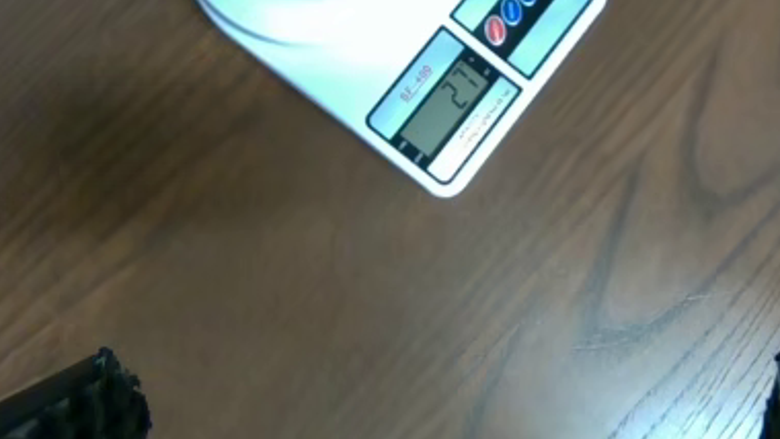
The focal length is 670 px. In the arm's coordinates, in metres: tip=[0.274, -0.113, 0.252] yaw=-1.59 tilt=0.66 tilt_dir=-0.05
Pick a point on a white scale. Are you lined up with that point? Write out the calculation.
White scale: at (423, 54)
Where the gripper would land, going straight down: (445, 333)
Offset right in the image ≈ -0.013 m
Offset up in the image ≈ 0.145 m
Image right, in the arm's axes = (cos(yaw), sin(yaw)) = (cos(-1.59), sin(-1.59)) = (-0.019, -1.000)
Image up, in the arm's axes = (-sin(yaw), cos(yaw)) = (1.000, -0.019)
Move = offset right × image right + offset up × image up = -0.013 × (-0.019, -1.000) + 0.145 × (1.000, -0.019) = (0.145, 0.010) m
Target = tip + move = (0.274, -0.113) + (0.145, 0.010) = (0.419, -0.103) m
Length of the move = √(0.145² + 0.010²) = 0.145 m
Lined up (within 0.02 m)? 0.145 ≥ 0.02, so no
